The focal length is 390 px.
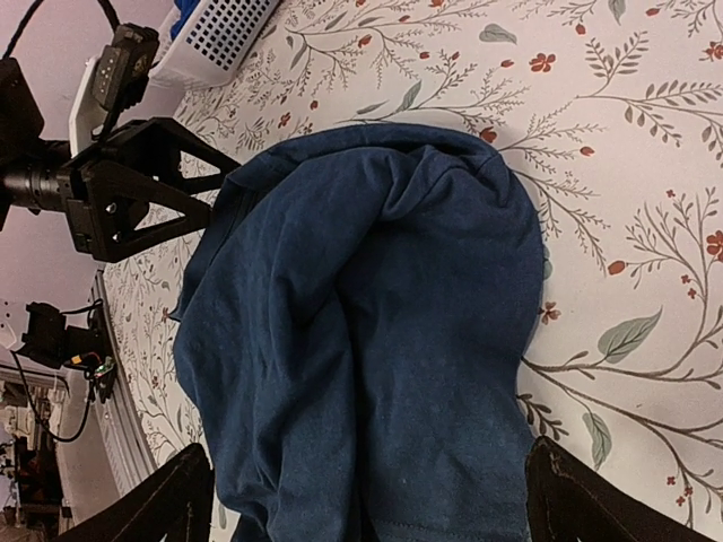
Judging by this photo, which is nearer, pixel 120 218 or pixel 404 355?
pixel 404 355

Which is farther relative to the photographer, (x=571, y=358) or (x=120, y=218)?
(x=120, y=218)

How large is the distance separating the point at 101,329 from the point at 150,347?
0.23m

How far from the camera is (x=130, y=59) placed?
6.74 inches

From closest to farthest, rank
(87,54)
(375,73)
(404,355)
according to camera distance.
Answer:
(404,355)
(375,73)
(87,54)

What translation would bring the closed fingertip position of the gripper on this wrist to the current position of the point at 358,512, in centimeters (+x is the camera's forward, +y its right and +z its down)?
(5.3, -0.4, 5.5)

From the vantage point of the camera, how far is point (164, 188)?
0.650 ft

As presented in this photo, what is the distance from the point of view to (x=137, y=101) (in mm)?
210

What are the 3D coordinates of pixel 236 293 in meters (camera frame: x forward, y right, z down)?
(0.210, -0.072, 0.013)

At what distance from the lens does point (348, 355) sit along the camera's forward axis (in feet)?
0.56

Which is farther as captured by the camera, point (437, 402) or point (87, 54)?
point (87, 54)

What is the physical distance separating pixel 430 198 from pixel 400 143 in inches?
1.63

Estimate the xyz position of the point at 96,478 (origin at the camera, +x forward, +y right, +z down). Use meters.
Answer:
(0.466, -0.443, 0.347)

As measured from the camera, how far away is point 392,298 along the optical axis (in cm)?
17.7

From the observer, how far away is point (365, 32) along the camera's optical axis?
0.995 ft

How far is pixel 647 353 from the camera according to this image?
12.7 centimetres

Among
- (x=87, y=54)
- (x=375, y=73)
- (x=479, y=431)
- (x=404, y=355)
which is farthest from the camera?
(x=87, y=54)

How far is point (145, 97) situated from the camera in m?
0.57

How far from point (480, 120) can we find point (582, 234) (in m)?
0.09

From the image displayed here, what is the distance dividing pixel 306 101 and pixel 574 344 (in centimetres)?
29.4

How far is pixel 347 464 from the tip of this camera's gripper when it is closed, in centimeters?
6.5

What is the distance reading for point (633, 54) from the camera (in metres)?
0.15

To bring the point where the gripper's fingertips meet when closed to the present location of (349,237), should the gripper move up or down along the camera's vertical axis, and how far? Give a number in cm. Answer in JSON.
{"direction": "up", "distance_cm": 6.7}

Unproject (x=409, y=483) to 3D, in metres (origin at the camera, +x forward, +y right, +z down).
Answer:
(0.146, 0.020, 0.092)

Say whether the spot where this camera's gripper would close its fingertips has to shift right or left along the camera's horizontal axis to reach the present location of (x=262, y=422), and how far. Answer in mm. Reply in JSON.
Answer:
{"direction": "left", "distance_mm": 49}

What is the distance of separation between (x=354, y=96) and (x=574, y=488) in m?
0.29

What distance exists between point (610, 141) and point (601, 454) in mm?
145
